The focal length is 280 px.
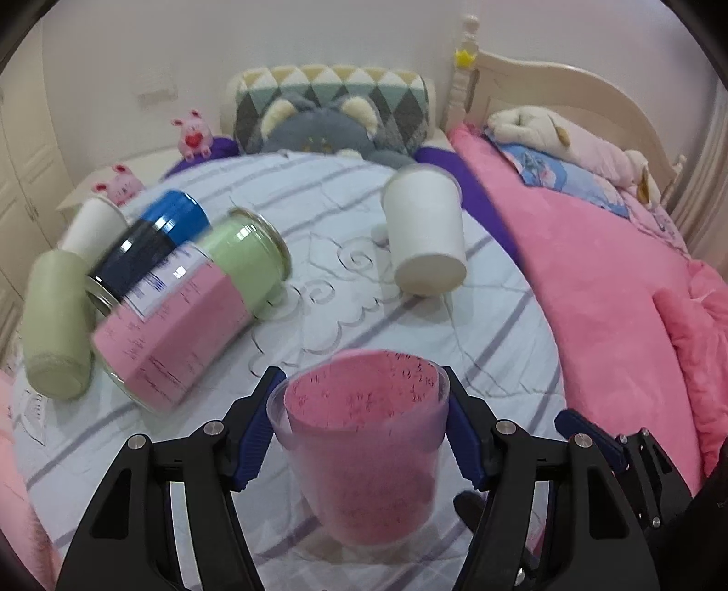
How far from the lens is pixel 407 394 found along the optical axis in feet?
0.346

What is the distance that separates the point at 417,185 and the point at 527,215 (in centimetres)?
54.1

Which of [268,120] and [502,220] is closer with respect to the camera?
[502,220]

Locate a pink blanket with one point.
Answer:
(617, 290)

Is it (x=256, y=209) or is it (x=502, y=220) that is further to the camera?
(x=502, y=220)

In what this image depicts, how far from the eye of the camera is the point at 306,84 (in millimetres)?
723

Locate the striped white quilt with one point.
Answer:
[410,327]

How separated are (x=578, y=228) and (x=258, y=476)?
83.7cm

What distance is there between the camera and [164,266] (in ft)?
0.427

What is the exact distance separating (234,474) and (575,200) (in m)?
1.041

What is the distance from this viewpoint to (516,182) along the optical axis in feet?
2.261

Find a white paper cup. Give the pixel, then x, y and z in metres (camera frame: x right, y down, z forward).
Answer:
(426,235), at (0.041, -0.039, 0.180)

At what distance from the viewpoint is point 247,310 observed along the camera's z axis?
16.0 centimetres

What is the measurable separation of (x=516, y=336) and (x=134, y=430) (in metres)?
0.278

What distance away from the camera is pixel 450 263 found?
0.179 metres

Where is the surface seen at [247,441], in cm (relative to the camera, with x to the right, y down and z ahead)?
(-3.4, 4.3, 7.0)

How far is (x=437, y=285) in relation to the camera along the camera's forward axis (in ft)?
0.645

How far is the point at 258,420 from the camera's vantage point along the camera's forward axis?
8.2 cm

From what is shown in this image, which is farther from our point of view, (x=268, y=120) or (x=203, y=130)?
(x=268, y=120)

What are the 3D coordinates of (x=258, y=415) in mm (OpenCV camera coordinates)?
(-35, 40, 83)
